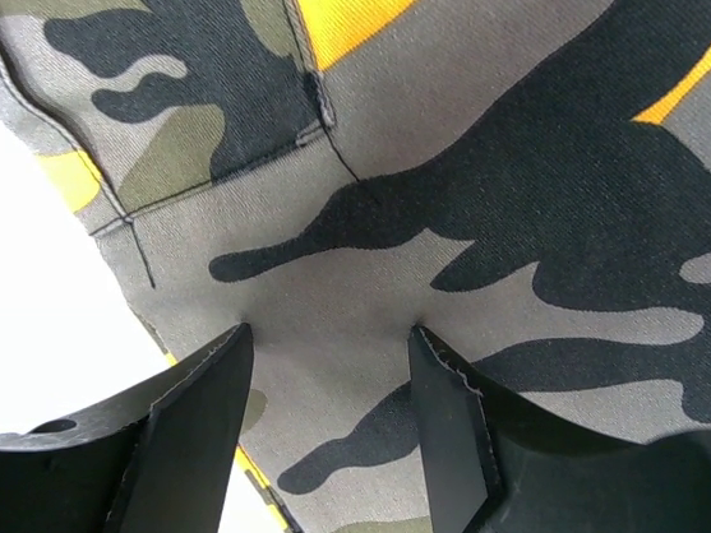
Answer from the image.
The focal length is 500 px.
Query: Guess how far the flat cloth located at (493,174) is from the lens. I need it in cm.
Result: 11 cm
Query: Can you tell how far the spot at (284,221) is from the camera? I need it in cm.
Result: 13 cm
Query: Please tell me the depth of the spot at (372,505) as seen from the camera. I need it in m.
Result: 0.18 m
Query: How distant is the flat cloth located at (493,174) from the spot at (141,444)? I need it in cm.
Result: 9 cm
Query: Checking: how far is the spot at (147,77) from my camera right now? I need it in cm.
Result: 12 cm
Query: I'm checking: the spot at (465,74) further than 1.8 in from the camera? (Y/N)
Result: Y
